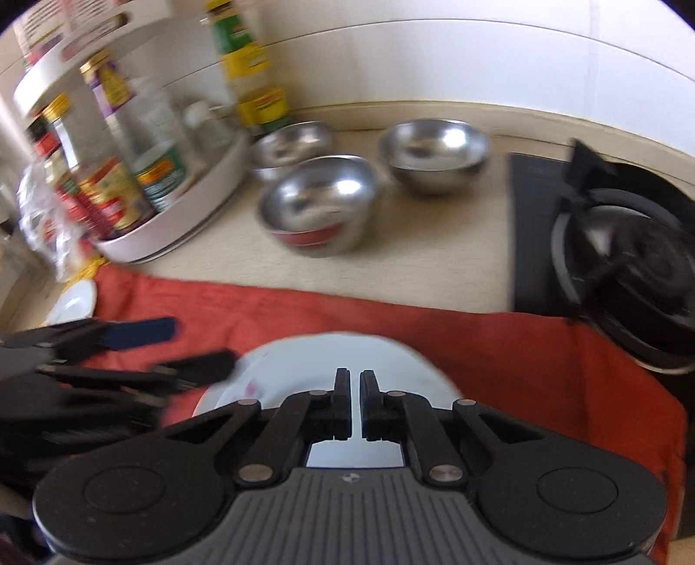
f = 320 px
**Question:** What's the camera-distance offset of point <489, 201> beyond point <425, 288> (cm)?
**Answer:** It's 4.2 cm farther away.

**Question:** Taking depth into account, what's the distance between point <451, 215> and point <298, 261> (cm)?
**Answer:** The distance is about 15.4 cm.

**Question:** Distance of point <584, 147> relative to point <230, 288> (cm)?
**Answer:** ~37.0 cm

